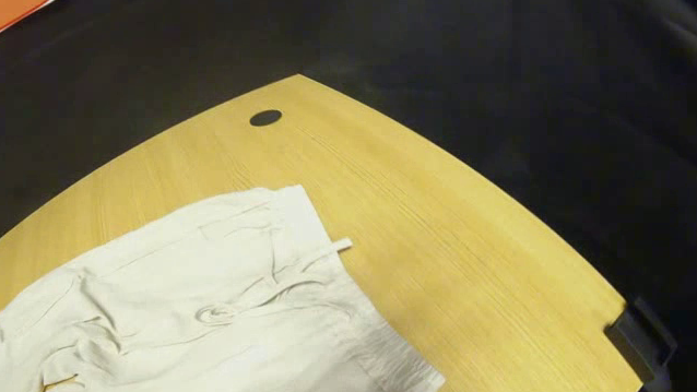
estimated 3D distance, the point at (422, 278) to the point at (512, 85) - 51.7 cm.
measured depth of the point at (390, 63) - 66.2 cm.
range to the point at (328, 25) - 57.6 cm.
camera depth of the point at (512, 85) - 59.6 cm.
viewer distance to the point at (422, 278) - 29.6 cm.
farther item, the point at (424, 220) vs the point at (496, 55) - The point at (496, 55).
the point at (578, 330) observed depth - 24.6 cm.
